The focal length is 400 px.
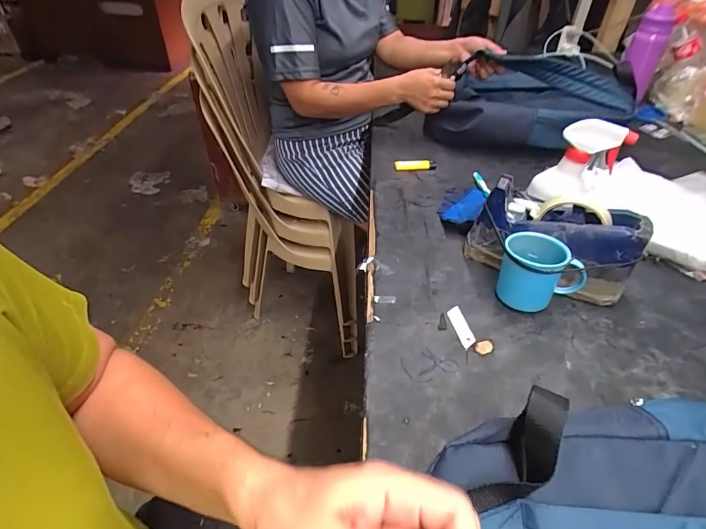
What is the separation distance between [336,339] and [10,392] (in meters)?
1.330

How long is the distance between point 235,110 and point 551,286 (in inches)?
40.47

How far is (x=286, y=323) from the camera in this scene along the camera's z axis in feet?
5.200

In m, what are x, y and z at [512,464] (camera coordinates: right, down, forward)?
(0.124, 0.156, 0.312)

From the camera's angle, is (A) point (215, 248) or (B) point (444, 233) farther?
(A) point (215, 248)

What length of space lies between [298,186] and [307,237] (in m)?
0.167

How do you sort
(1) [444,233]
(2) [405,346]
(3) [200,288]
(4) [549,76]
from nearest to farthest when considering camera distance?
(2) [405,346], (1) [444,233], (4) [549,76], (3) [200,288]

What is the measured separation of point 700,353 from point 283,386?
3.729 ft

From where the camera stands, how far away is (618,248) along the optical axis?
48.0 cm

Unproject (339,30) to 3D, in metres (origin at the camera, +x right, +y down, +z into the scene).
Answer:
(-0.034, -0.599, 1.029)

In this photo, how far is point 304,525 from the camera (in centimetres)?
22.1

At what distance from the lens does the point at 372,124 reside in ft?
3.250

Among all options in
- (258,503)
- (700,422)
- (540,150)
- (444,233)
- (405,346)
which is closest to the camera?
(258,503)

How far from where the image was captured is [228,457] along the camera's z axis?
28.1cm

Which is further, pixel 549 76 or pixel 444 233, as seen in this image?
pixel 549 76

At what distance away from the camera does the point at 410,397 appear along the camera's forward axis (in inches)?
17.05

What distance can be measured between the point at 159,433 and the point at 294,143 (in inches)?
33.07

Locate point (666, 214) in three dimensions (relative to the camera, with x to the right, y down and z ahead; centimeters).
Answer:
(49.2, -7.9, 62.9)

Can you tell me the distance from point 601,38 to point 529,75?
852 millimetres

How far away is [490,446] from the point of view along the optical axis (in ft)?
1.055

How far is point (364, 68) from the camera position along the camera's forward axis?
0.986 meters

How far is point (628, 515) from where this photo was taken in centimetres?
28.2

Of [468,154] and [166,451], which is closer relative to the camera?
[166,451]
